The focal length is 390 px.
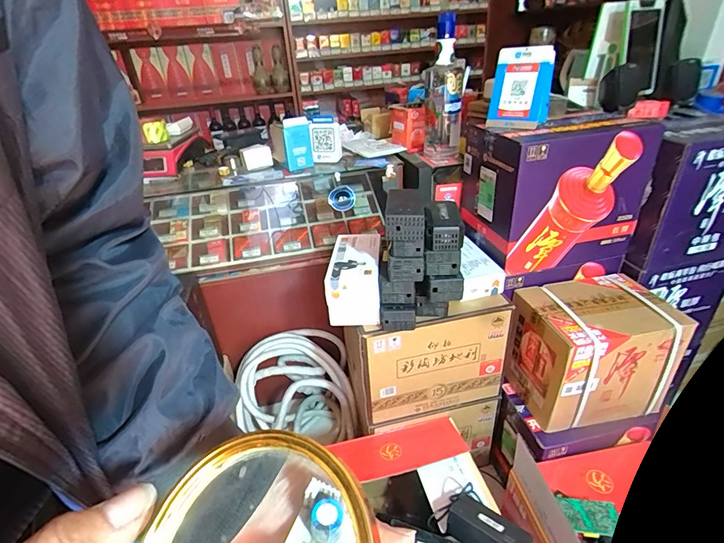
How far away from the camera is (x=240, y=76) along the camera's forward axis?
214.6cm

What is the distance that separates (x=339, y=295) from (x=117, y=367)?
2.054 ft

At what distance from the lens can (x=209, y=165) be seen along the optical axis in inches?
49.33

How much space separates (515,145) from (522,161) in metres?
0.04

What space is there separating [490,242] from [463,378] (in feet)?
1.20

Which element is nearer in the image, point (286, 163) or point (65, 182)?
point (65, 182)

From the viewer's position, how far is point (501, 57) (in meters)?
0.93

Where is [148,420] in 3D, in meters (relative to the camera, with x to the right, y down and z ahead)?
(-0.137, 0.096, 0.253)

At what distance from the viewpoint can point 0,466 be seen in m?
0.19

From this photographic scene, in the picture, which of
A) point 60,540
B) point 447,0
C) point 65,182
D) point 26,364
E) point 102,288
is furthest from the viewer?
point 447,0

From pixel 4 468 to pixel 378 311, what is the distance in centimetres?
75.2

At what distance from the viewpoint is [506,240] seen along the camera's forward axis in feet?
3.09

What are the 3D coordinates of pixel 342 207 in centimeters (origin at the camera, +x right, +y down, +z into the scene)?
(-5.9, -19.1, 117.6)

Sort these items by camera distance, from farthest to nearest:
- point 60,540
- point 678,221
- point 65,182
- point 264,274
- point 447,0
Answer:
point 447,0, point 264,274, point 678,221, point 65,182, point 60,540

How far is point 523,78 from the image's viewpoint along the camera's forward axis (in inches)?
35.47

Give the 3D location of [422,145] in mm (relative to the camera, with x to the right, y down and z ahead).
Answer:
(181, -378, 1181)

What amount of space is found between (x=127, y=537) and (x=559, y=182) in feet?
3.15

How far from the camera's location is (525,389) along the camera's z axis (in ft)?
3.41

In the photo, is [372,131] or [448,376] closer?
[448,376]

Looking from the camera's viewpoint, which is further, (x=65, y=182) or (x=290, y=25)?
(x=290, y=25)

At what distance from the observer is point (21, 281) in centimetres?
16.2

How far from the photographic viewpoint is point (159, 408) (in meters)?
0.26

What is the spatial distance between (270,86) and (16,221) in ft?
7.48
